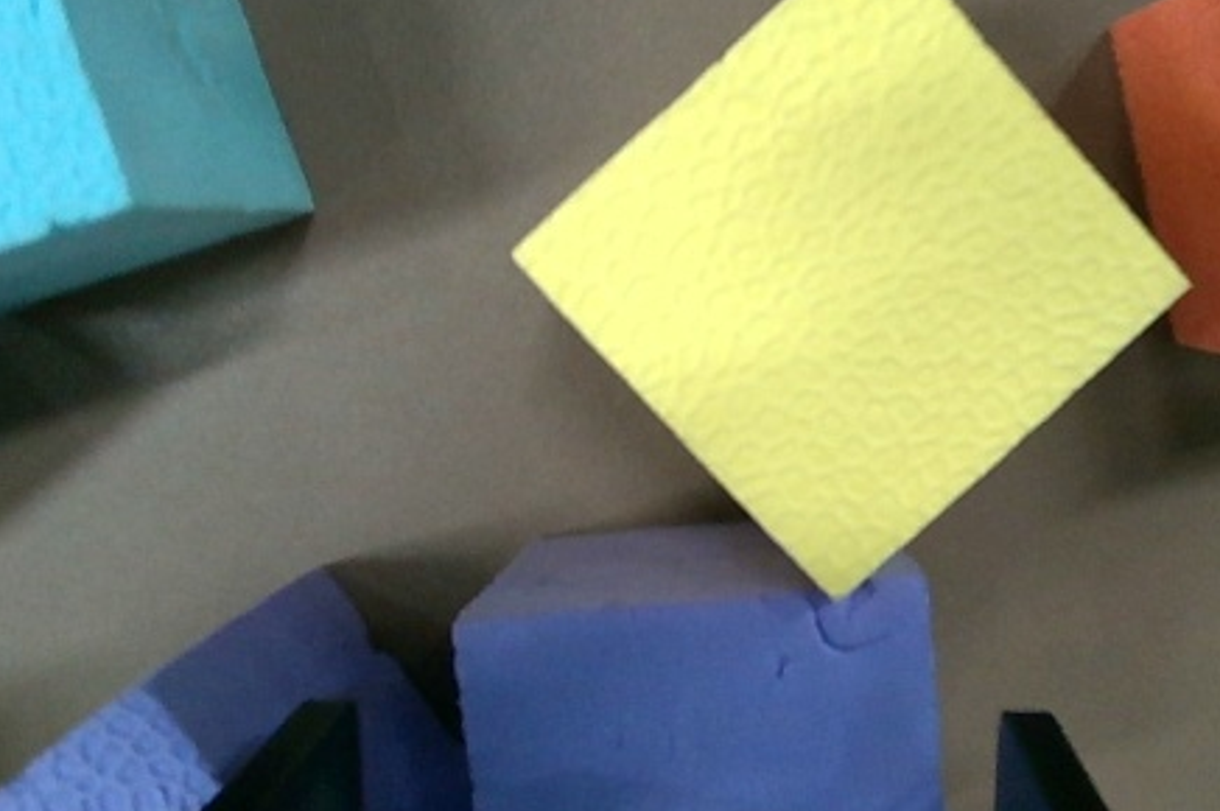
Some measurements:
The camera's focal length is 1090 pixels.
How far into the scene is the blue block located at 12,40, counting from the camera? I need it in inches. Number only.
4.9
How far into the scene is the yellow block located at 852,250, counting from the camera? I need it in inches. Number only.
5.1
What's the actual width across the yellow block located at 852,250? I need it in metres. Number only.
0.058
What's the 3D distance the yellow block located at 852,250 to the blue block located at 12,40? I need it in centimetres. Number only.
10.1
